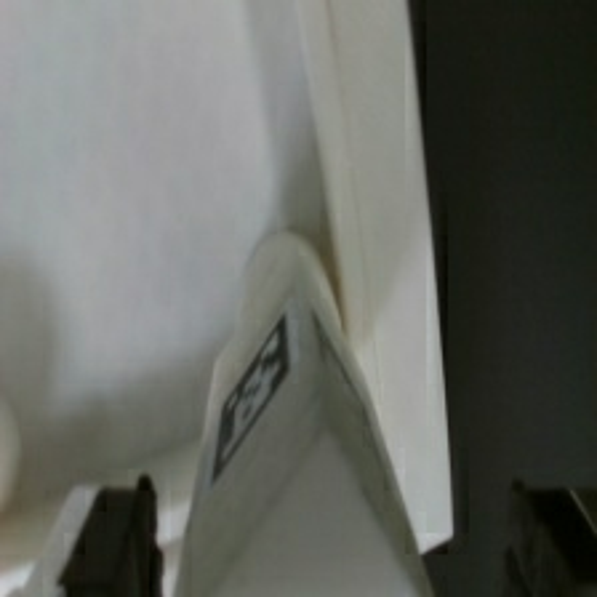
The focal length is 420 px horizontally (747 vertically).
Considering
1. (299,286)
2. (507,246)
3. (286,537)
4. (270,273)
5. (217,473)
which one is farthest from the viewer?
(507,246)

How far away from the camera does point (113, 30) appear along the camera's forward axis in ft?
0.431

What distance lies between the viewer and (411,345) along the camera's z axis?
0.129 meters

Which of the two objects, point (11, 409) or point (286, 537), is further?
point (11, 409)

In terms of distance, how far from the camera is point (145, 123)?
137 mm

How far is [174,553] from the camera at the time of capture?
134mm

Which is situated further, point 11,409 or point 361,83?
point 11,409

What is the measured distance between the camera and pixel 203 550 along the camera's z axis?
0.070 meters

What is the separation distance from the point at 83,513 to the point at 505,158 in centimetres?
14.3

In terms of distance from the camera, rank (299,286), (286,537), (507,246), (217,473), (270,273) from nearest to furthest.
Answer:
1. (286,537)
2. (217,473)
3. (299,286)
4. (270,273)
5. (507,246)

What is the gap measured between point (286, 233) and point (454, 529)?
100 mm

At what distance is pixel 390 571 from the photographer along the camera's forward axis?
6.2cm

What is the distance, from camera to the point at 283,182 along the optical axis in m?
0.144

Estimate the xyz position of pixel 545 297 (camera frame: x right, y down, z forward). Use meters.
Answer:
(0.092, 0.001, 0.161)

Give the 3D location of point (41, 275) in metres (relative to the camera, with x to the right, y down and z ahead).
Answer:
(-0.087, -0.003, 0.141)

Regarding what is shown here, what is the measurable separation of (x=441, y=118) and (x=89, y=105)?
11.6cm

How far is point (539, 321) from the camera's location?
162mm

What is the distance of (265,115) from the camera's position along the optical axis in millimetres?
140

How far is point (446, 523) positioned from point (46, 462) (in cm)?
14.1

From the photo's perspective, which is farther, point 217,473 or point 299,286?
point 299,286

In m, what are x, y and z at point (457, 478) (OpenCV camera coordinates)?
(0.062, 0.042, 0.171)

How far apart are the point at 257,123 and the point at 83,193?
5.8 cm

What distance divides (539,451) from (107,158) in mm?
175
